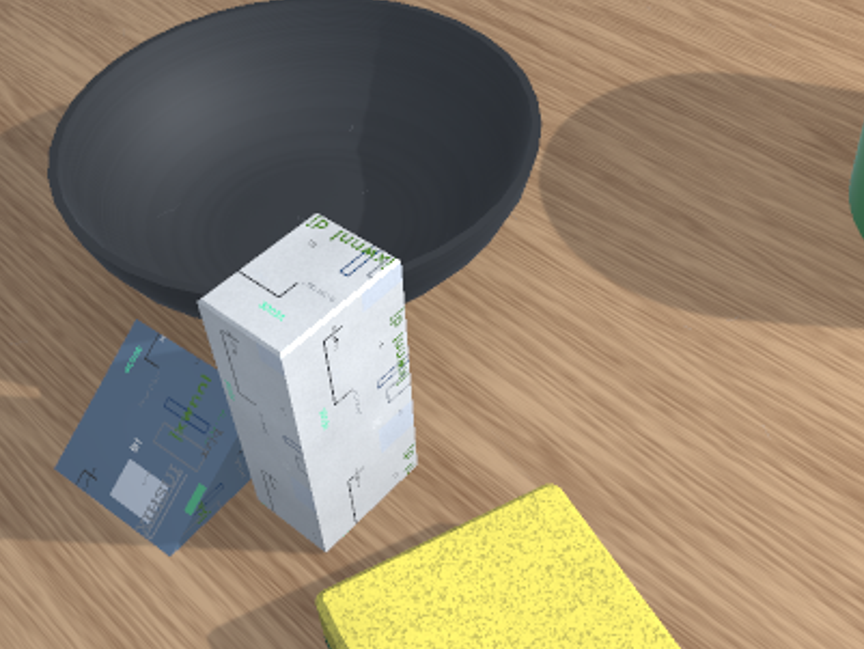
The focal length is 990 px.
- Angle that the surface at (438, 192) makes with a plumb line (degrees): 60°
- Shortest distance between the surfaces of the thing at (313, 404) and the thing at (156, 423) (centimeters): 0.7 centimetres
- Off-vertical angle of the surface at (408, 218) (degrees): 85°
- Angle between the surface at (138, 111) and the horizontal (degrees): 63°
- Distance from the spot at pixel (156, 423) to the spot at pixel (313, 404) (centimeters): 7.8 centimetres
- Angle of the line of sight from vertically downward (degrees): 43°
